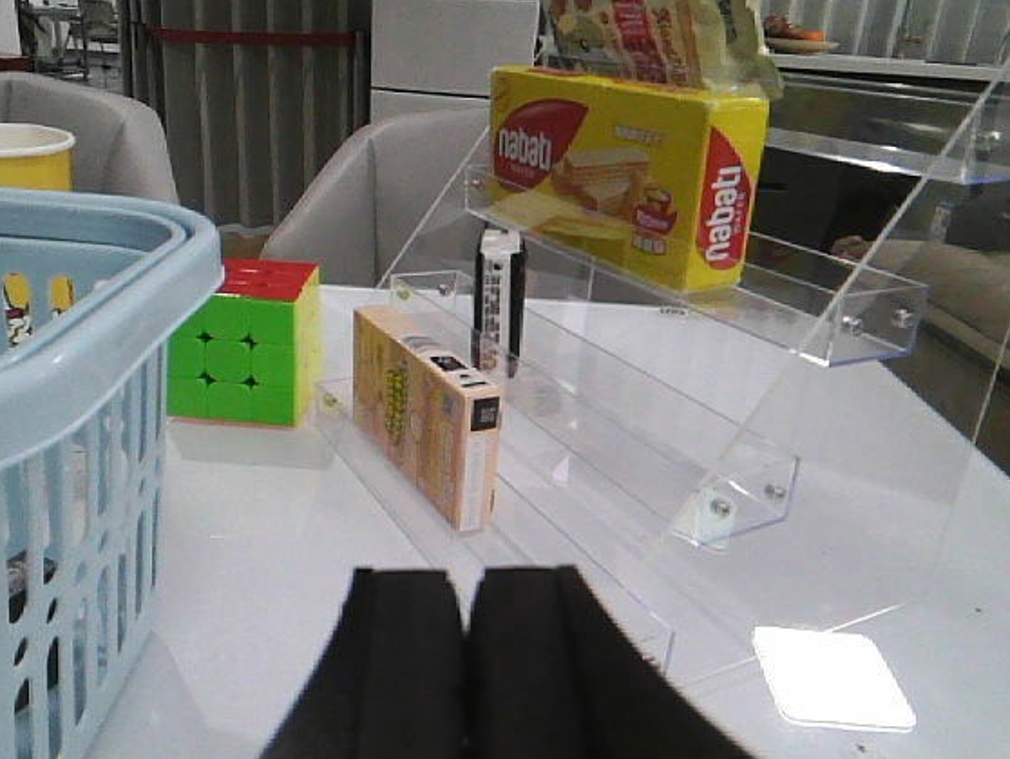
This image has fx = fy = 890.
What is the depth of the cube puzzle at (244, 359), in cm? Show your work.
Actual size: about 11.4 cm
Edges: (242, 421), (249, 260)
Apparent size = sqrt((249 - 242)^2 + (421 - 260)^2) = 161 px
Distance from the camera = focal length * actual size / apparent size = 890 * 11.4 / 161 = 63.0 cm
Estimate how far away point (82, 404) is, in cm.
22.2
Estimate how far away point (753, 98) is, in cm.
41.1
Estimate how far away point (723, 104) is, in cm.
40.2
